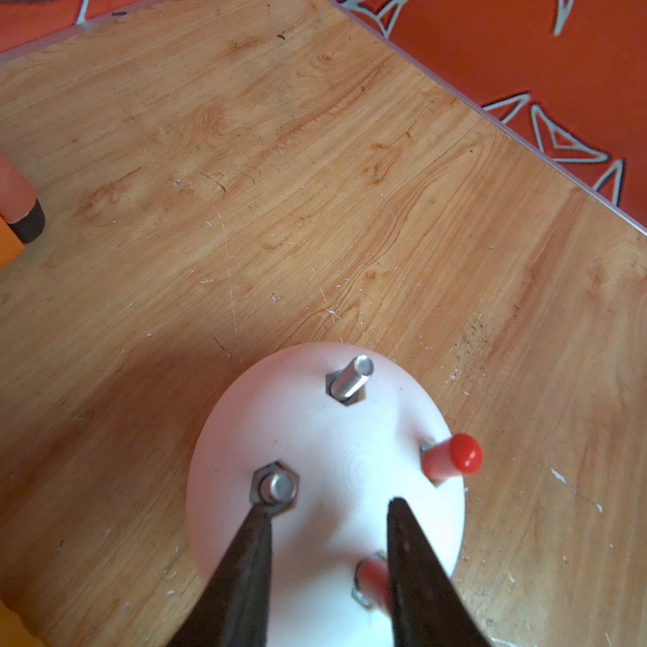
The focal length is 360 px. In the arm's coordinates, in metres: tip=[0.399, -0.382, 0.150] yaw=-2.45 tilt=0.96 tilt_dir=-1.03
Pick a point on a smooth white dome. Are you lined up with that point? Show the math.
Smooth white dome: at (321, 437)
Going straight down, the gripper lands at: (311, 517)
Error right in the image ≈ 0.003 m
Error up in the image ≈ 0.022 m
Image right, in the arm's axes = (cos(yaw), sin(yaw)) = (cos(-2.45), sin(-2.45)) = (-0.770, -0.638)
Image up, in the arm's axes = (-sin(yaw), cos(yaw)) = (0.638, -0.770)
Move = error right * image right + error up * image up = 0.003 * (-0.770, -0.638) + 0.022 * (0.638, -0.770) = (0.012, -0.019) m
New position = tip + move = (0.399, -0.382) + (0.012, -0.019) = (0.411, -0.401) m
Distance to move = sqrt(0.012^2 + (-0.019)^2) = 0.022 m
Lined up (within 0.02 m)? 0.022 >= 0.02, so no
